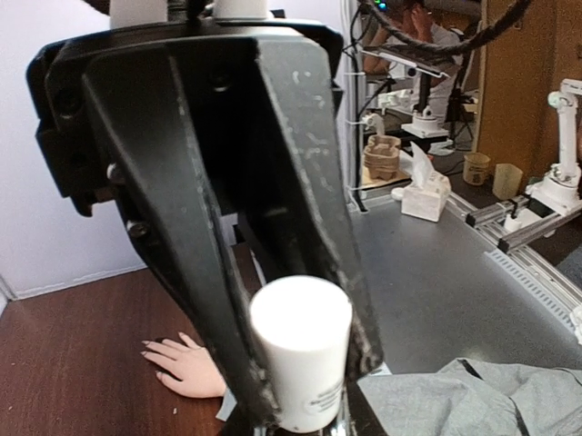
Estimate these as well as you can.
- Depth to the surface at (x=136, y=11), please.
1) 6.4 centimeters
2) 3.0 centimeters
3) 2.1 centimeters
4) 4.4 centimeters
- 1
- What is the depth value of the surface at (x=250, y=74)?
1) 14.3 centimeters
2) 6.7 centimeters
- 2
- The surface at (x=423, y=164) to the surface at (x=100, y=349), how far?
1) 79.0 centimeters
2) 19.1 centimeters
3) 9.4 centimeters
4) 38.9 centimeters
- 1
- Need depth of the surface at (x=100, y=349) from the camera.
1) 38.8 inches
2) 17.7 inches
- 2
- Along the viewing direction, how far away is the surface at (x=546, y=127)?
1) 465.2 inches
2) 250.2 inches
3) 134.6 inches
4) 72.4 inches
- 4
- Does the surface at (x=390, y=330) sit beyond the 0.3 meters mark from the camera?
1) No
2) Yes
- 2
